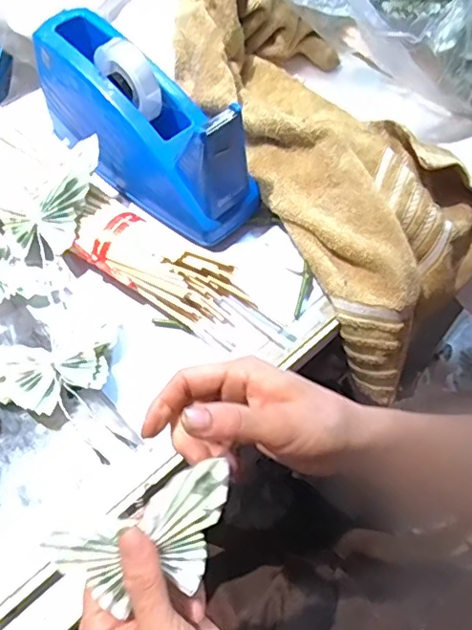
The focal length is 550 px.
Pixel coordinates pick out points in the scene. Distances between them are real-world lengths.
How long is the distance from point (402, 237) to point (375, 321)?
70mm

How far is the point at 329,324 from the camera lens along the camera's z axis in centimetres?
43.1

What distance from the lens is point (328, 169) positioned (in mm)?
452

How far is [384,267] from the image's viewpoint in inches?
16.97

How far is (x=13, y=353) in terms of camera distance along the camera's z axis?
1.299 feet

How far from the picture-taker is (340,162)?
0.453 metres

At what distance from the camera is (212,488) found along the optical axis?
0.297 meters

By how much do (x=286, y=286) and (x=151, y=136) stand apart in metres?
0.160

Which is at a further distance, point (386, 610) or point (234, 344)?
point (386, 610)

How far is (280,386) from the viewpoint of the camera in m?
0.315

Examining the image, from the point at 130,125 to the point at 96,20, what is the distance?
102 mm

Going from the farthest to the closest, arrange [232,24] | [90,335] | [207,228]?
1. [232,24]
2. [207,228]
3. [90,335]

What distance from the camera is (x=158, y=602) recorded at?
0.268 m

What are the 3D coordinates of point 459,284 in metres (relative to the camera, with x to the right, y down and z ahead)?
(0.197, -0.027, 0.492)

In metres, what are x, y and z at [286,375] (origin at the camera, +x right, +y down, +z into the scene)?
(0.030, 0.036, 0.331)

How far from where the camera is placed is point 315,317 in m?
0.433

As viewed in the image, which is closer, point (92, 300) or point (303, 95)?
point (92, 300)

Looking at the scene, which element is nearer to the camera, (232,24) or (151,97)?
(151,97)

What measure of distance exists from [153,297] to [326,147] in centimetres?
18.7

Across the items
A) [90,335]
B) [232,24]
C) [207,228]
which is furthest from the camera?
[232,24]

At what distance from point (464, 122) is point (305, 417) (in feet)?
1.180

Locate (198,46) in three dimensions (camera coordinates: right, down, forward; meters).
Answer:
(-0.033, -0.234, 0.488)

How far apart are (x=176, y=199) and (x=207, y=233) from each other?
38mm
